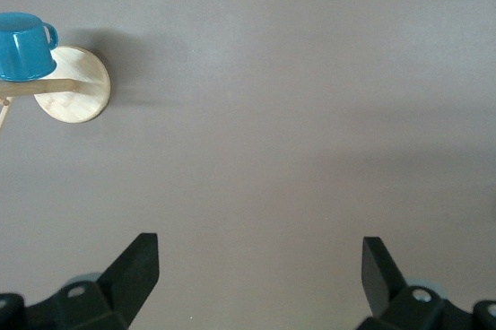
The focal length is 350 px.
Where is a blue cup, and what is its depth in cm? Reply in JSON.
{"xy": [23, 45], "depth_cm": 44.4}
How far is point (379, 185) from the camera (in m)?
0.624
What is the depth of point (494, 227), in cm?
63.5
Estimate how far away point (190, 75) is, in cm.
59.6
